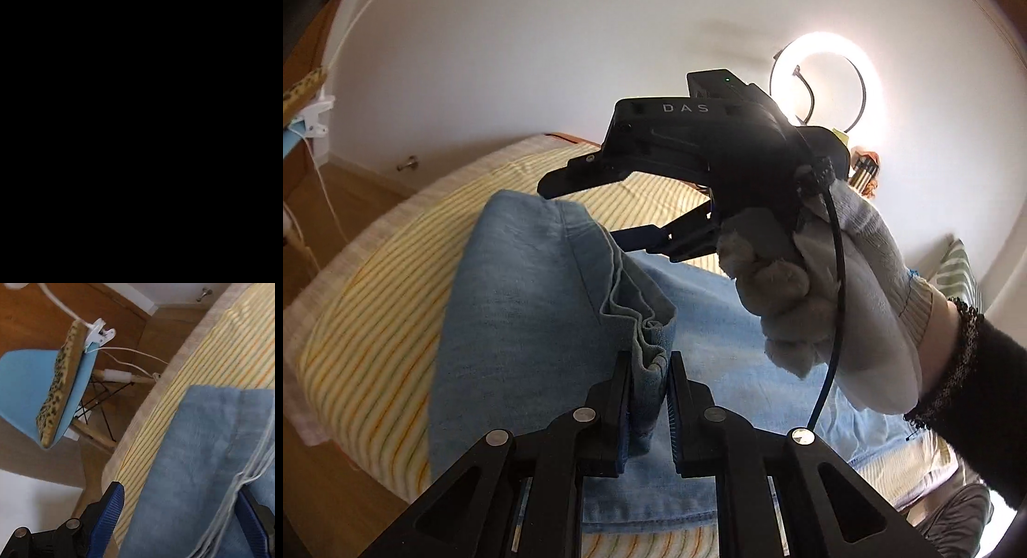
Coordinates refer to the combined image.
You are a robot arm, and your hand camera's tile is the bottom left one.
Q: How much distance lies between the surface at (262,500) and the surface at (208,354), point to point in cm?
A: 17.9 cm
Q: What's the z-distance of the surface at (262,500) from the camera in cm?
A: 9.4 cm
Q: How long would a straight line from the surface at (91,437) to the surface at (22,503) be in cm?
A: 94.8 cm
Q: From the camera, how far is the surface at (181,353) in cm?
A: 26.8 cm
Q: Can you estimate how far the surface at (181,353) is from the surface at (166,464) in cm?
A: 17.1 cm
Q: Give me the depth of the surface at (91,437). [cm]
A: 65.8 cm
